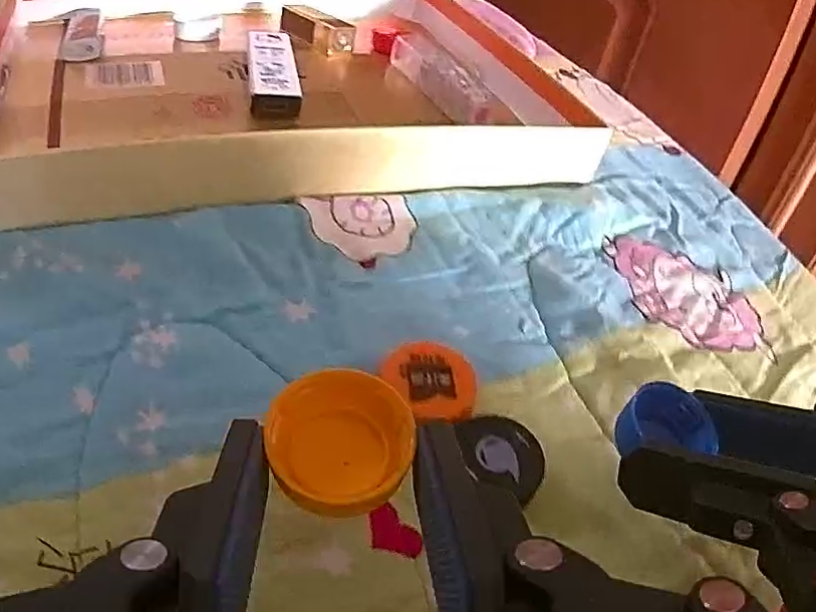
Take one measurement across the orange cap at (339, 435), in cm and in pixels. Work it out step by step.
True span ≈ 3.0 cm
Edges: (339, 369), (339, 516)
Apparent span = 516 - 369 = 147 px
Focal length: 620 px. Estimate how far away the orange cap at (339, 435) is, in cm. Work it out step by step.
Depth = focal length × true span / apparent span = 620 × 3.0 / 147 = 12.7 cm
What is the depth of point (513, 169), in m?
0.276
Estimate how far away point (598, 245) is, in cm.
26.4
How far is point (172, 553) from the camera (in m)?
0.079
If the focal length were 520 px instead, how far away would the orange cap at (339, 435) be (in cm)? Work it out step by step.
Depth = focal length × true span / apparent span = 520 × 3.0 / 147 = 10.6 cm
